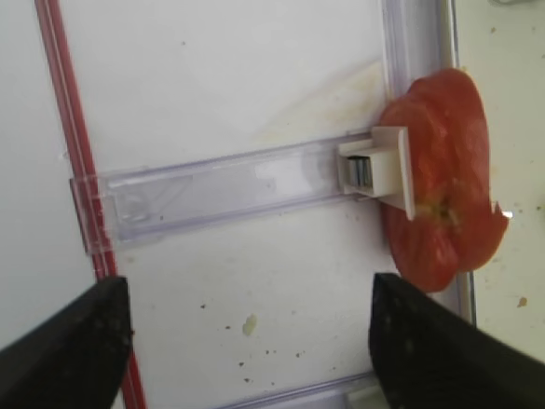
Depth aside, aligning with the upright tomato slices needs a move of 8.1 cm right and 0.8 cm up.
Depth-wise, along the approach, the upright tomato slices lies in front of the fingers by 7.7 cm.
